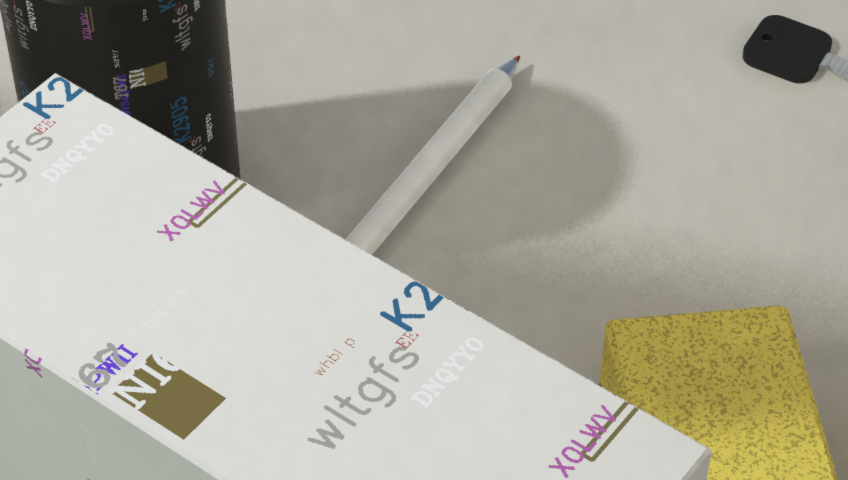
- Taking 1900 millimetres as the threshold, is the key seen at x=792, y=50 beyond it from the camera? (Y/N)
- N
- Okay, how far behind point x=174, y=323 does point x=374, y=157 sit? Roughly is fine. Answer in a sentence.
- Along the optical axis, point x=374, y=157 is offset behind point x=174, y=323 by 322 millimetres.
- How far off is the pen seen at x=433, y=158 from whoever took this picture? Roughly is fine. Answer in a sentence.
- The image puts the pen seen at x=433, y=158 at a depth of 734 millimetres.
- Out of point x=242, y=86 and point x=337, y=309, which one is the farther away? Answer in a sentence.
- Depth comparison of point x=242, y=86 and point x=337, y=309: the farther is point x=242, y=86.
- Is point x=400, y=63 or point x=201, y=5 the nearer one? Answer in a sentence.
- Of the two, point x=400, y=63 and point x=201, y=5, the one nearest the camera is point x=201, y=5.
